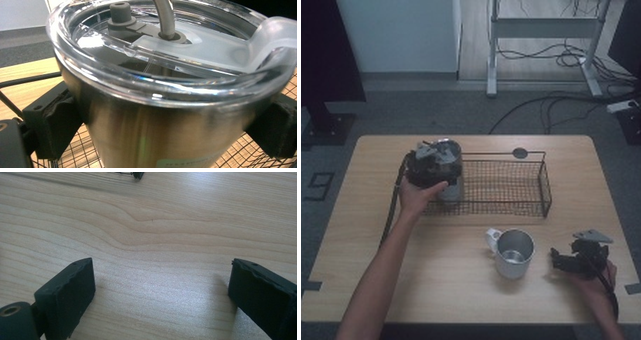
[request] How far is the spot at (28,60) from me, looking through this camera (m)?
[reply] Roughly 1.17 m.
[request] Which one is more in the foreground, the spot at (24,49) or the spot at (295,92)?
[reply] The spot at (295,92).
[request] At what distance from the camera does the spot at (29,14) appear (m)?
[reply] Roughly 1.27 m.
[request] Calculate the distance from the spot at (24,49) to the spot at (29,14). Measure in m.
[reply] Roughly 0.30 m.
